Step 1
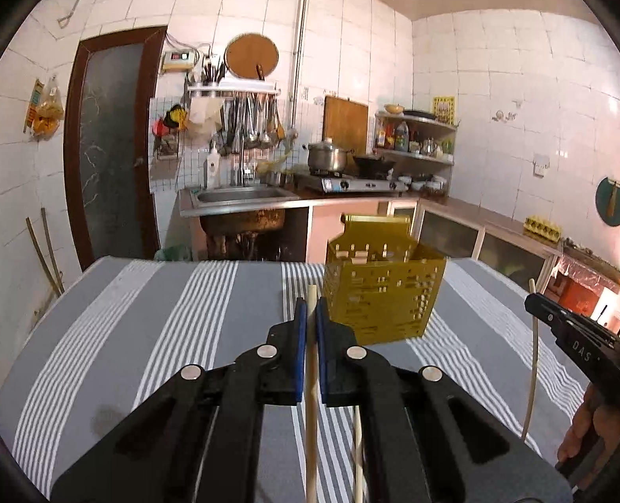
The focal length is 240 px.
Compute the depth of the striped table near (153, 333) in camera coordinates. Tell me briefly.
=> Roughly 281 millimetres from the viewpoint.
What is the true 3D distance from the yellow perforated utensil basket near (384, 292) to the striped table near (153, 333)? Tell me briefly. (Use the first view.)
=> Estimated: 320 millimetres.
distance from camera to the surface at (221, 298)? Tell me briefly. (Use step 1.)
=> Somewhere near 382 millimetres.
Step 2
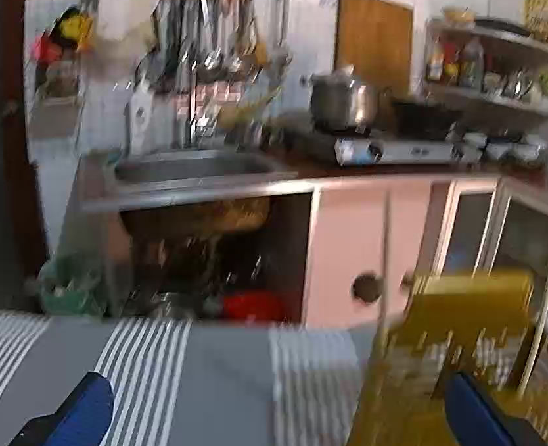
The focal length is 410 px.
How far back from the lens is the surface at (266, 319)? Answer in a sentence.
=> Its depth is about 1339 millimetres.
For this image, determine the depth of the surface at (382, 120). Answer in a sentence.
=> It's roughly 1574 millimetres from the lens.
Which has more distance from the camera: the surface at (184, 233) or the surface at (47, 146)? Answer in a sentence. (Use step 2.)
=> The surface at (47, 146) is more distant.
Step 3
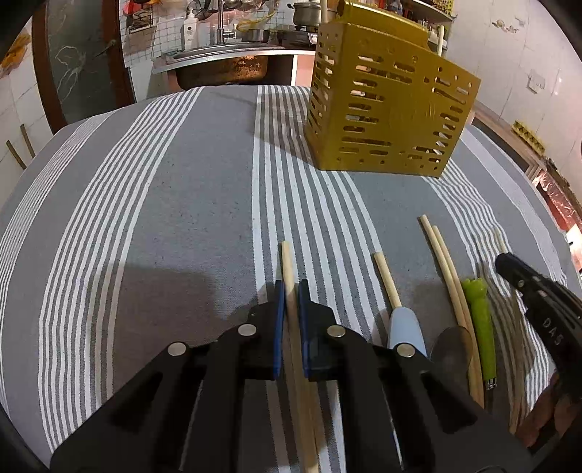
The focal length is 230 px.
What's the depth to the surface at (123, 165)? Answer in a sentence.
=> I'd estimate 177 millimetres.
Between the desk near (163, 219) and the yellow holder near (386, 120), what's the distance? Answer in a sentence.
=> It's about 191 millimetres.
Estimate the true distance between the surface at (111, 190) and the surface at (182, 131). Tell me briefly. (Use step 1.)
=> Just about 579 millimetres.
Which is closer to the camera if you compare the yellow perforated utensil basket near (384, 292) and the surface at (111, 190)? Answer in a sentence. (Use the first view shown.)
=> I'd say the yellow perforated utensil basket near (384, 292).
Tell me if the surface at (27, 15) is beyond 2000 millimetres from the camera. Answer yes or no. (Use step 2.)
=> no
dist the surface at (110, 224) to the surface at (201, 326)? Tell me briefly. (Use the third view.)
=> Best guess: 114 millimetres.
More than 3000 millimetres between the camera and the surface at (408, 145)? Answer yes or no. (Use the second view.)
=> no
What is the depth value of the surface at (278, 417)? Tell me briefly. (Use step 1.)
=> 207 millimetres or so.
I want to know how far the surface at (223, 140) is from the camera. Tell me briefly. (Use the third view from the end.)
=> 1300 millimetres.
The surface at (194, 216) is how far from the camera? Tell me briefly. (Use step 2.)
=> Looks like 1064 millimetres.
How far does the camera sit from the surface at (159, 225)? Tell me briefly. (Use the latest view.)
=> Depth: 141 millimetres.
